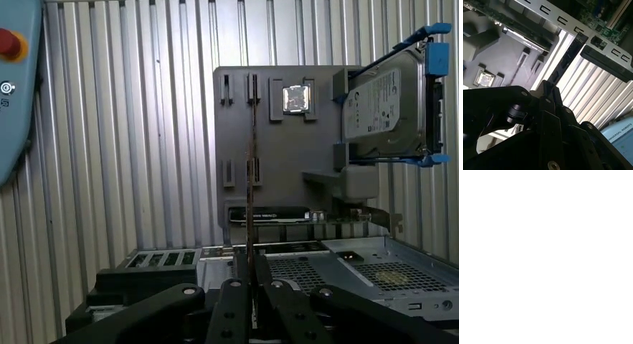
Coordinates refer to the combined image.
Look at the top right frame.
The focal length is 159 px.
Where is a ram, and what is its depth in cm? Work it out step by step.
Pixel: (566, 60)
Opposite edges: (550, 82), (583, 35)
Size in pixels = √((583 - 550)² + (82 - 35)²) = 57 px
True size ≈ 5.1 cm
Distance = focal length · true size / size in pixels = 159 · 5.1 / 57 = 14.2 cm
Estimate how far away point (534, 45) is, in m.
0.28
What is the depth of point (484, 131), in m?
0.09
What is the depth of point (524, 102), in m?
0.11
